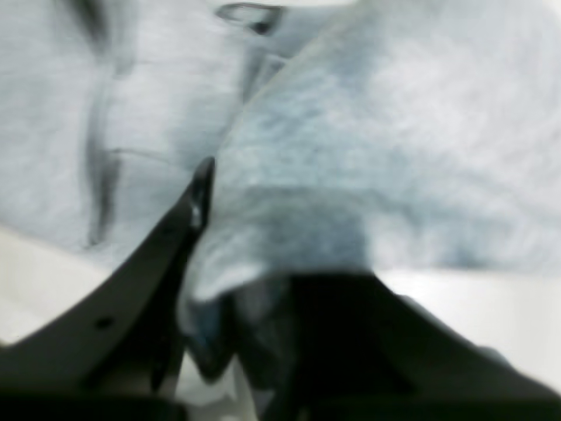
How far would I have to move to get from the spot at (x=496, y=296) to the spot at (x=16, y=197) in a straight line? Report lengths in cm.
28.1
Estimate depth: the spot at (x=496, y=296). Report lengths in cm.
15.8
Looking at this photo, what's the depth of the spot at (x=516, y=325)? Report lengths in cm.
15.9
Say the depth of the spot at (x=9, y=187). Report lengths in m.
0.194
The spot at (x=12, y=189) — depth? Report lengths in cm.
19.4
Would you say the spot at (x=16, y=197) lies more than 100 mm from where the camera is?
Yes.
